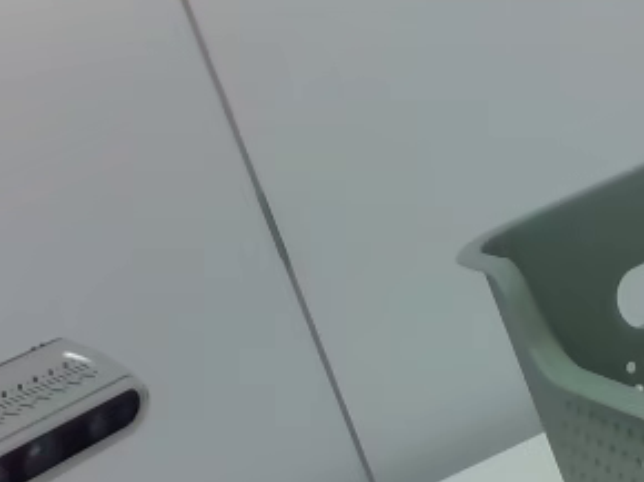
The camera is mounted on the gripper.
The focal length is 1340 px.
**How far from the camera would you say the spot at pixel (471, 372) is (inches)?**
about 35.3 inches

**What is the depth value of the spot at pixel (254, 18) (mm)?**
about 839 millimetres

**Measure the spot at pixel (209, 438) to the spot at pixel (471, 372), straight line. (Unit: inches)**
about 7.1 inches

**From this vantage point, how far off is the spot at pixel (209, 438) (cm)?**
about 85.9 centimetres

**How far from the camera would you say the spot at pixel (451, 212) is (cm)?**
about 88.2 centimetres

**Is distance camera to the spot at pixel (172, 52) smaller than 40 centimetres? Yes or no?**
no

